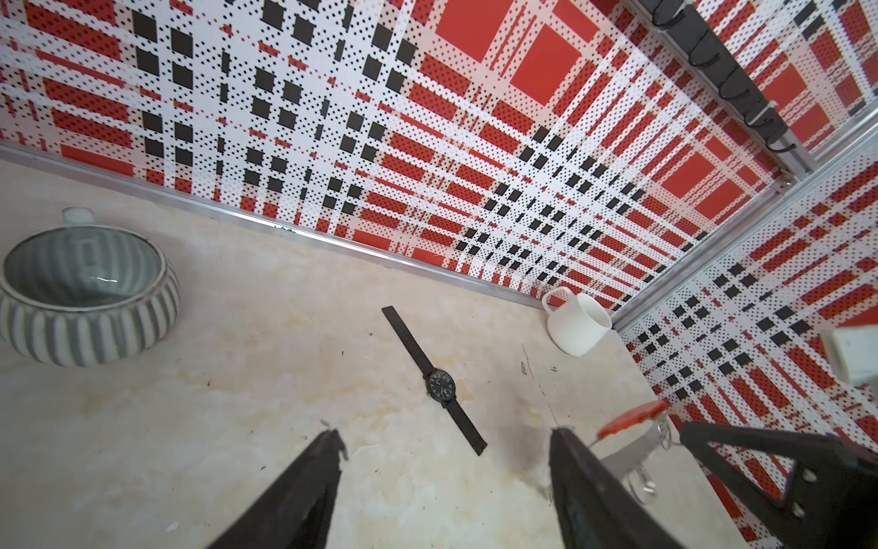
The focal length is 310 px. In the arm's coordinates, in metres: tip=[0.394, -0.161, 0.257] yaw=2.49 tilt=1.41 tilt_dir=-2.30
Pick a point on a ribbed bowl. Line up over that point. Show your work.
Ribbed bowl: pixel (86, 294)
Spot straight below the gripper: below the image
Offset right in the image ≈ -0.232 m
Offset up in the image ≈ 0.151 m
Image right, in the arm's axes = (cos(yaw), sin(yaw)) = (cos(2.49), sin(2.49)) = (-0.795, 0.606)
Image up, in the arm's axes = (-sin(yaw), cos(yaw)) = (-0.606, -0.795)
Move = offset right × image right + offset up × image up = -0.232 × (-0.795, 0.606) + 0.151 × (-0.606, -0.795) = (0.093, -0.261) m
New position = tip + move = (0.394, -0.161) + (0.093, -0.261) = (0.487, -0.422) m
Distance to move = √(0.093² + (-0.261)²) = 0.277 m
Lined up to begin with (within 0.02 m)? 0.277 ≥ 0.02, so no
